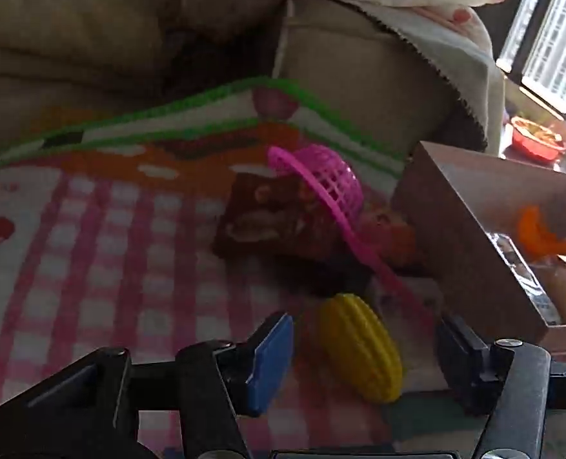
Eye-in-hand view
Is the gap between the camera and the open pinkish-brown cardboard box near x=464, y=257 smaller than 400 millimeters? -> yes
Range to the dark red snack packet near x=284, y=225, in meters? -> The range from the camera to the dark red snack packet near x=284, y=225 is 0.293 meters.
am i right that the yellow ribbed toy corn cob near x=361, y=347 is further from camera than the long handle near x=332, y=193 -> no
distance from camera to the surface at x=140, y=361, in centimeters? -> In camera coordinates, the surface at x=140, y=361 has a depth of 22.3 centimeters.
